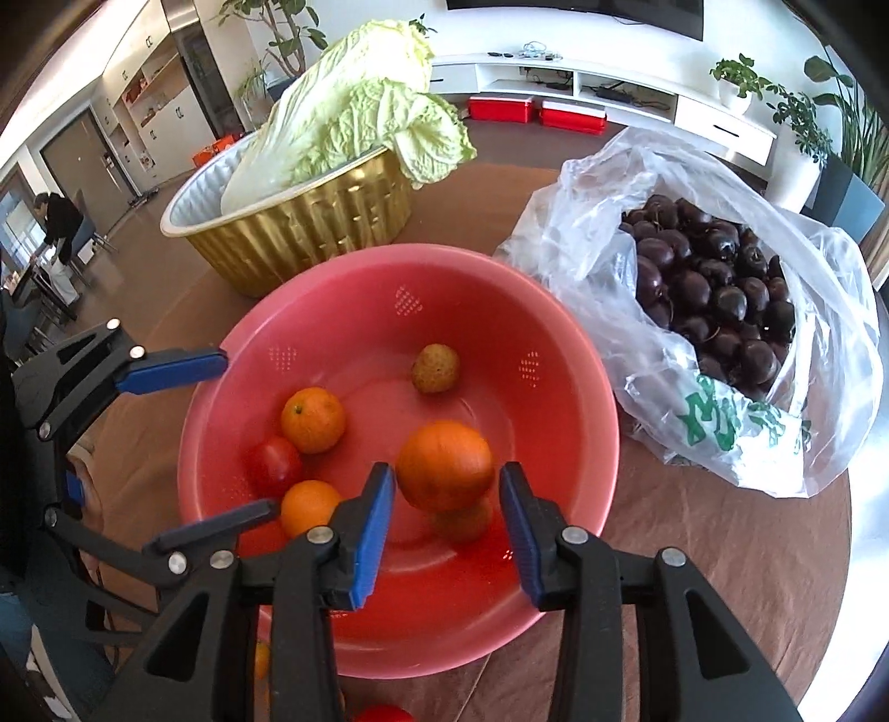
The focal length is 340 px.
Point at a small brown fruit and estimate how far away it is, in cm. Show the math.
Position in the image: (436, 367)
Edges: (435, 344), (435, 392)
Span in the image = 392 - 344 = 48 px
True span ~ 2.5 cm
Distance from the camera = focal length * true span / span in the image = 340 * 2.5 / 48 = 17.7 cm
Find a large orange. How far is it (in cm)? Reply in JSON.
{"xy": [445, 465], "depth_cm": 11.1}
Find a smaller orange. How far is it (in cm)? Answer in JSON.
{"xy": [310, 502], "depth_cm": 13.3}
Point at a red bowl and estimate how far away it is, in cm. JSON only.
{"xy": [347, 327], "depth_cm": 18.9}
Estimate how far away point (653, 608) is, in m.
0.055
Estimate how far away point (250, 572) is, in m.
0.064
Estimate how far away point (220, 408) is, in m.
0.148
